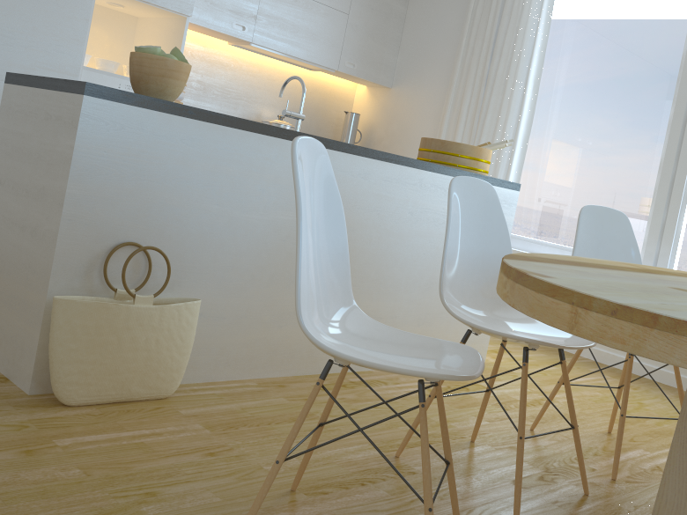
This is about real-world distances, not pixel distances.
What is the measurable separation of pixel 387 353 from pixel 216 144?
1.17m

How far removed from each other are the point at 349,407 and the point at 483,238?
81 cm

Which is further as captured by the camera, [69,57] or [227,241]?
[69,57]

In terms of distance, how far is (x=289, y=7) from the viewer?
5198 mm

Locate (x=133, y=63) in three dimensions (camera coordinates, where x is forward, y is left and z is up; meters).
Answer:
(2.56, 0.69, 0.64)

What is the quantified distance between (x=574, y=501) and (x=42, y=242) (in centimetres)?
179

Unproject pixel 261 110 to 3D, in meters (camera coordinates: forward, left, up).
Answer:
(5.71, 0.61, 1.09)

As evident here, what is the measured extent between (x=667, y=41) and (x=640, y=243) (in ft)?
4.07

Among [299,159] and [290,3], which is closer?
[299,159]

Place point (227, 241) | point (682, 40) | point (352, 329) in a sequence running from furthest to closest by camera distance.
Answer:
1. point (682, 40)
2. point (227, 241)
3. point (352, 329)

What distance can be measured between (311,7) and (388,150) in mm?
1289

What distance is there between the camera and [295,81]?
19.3 feet

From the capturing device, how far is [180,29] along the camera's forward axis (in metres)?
4.52

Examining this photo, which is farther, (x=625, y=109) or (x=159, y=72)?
(x=625, y=109)

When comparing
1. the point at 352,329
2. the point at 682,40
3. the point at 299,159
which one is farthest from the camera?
the point at 682,40

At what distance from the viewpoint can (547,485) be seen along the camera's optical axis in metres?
2.47

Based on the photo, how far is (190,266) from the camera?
2692 millimetres

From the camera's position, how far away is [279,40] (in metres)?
5.20

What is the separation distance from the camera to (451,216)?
7.96 ft

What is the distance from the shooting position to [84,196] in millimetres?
2370

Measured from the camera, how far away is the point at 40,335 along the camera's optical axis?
2375 mm

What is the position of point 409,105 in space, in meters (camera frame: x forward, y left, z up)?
(5.92, -0.50, 1.17)

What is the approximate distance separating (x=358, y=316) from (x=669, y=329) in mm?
977
